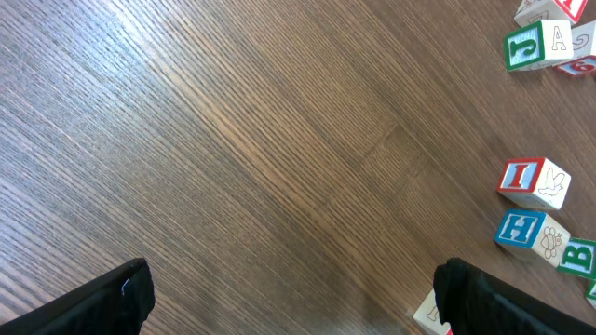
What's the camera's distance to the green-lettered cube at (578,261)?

24.6 centimetres

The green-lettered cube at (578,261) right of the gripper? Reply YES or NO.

YES

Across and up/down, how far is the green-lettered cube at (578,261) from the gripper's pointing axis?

23.1 centimetres to the right, 10.4 centimetres down

